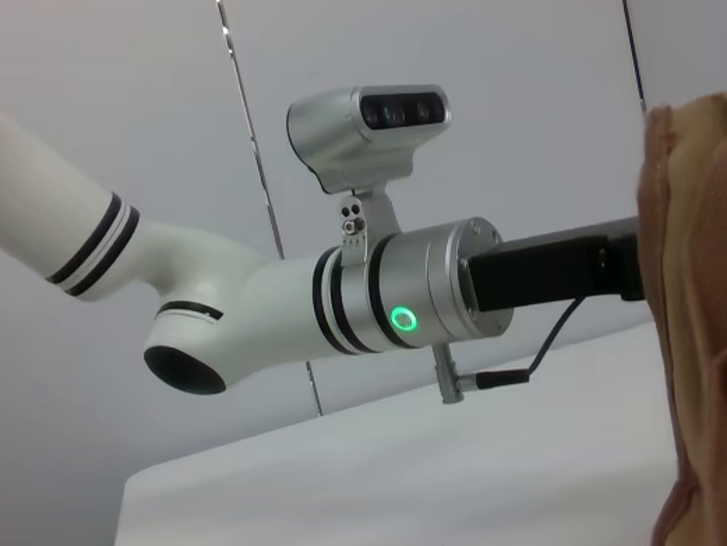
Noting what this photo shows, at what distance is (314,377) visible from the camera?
0.830 meters

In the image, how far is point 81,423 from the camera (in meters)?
0.785

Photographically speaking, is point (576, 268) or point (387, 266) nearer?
point (576, 268)

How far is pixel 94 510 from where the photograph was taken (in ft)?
2.601

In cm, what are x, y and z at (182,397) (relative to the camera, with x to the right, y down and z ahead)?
(-17.2, 11.8, 80.2)

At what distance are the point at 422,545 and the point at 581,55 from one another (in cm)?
55.6

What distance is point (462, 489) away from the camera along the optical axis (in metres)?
0.576

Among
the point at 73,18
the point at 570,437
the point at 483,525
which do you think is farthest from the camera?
the point at 73,18

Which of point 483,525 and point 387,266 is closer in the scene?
point 387,266

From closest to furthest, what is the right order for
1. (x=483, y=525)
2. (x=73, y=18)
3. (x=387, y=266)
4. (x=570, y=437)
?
1. (x=387, y=266)
2. (x=483, y=525)
3. (x=570, y=437)
4. (x=73, y=18)

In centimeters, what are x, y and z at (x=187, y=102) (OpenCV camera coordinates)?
(-16.3, -15.8, 78.8)

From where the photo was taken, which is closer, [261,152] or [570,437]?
[570,437]

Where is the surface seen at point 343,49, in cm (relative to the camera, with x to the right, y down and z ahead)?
(-1.9, -21.4, 81.4)

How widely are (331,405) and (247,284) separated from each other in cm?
36.2

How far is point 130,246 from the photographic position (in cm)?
49.1

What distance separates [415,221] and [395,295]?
41.6 cm

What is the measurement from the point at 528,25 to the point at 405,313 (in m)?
0.519

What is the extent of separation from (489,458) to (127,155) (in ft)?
1.395

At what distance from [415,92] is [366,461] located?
0.334 metres

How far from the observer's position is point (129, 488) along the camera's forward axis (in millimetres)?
741

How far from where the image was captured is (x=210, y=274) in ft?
1.640

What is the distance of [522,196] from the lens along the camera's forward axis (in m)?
0.860

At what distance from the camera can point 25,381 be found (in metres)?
0.772
